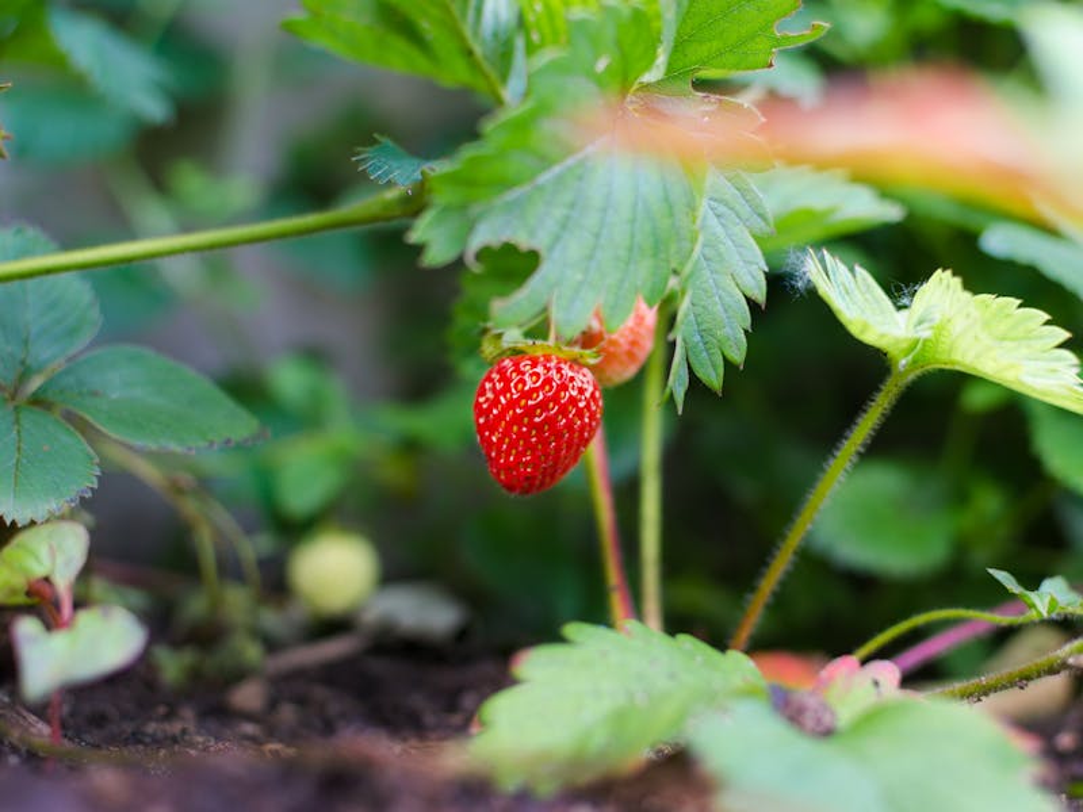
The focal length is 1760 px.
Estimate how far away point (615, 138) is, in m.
0.260
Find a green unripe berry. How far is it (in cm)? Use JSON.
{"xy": [333, 573], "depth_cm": 40.1}
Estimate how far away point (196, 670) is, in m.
0.354
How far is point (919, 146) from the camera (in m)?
0.394
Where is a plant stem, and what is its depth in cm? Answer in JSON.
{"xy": [653, 481], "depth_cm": 34.2}
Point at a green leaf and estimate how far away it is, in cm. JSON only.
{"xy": [601, 703], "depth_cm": 23.9}
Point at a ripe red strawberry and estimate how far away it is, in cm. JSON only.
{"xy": [535, 420], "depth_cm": 27.2}
